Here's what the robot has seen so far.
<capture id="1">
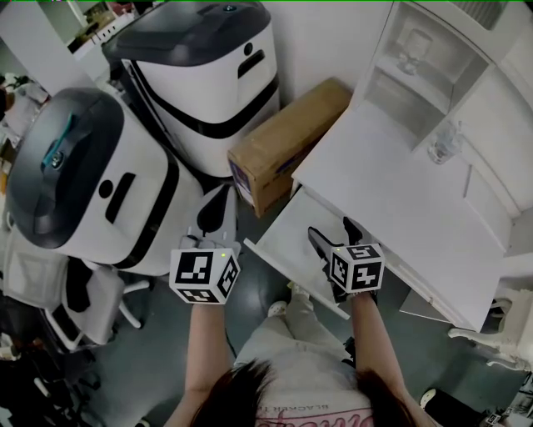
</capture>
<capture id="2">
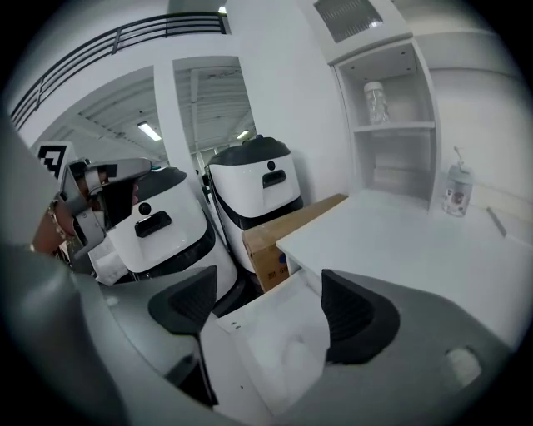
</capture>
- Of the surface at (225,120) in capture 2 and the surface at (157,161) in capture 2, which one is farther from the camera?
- The surface at (157,161) in capture 2
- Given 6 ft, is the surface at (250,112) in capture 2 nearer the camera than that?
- No
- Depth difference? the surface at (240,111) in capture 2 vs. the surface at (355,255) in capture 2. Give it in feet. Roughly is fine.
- 9 ft
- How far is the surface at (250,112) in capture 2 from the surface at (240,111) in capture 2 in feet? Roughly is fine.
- 1 ft
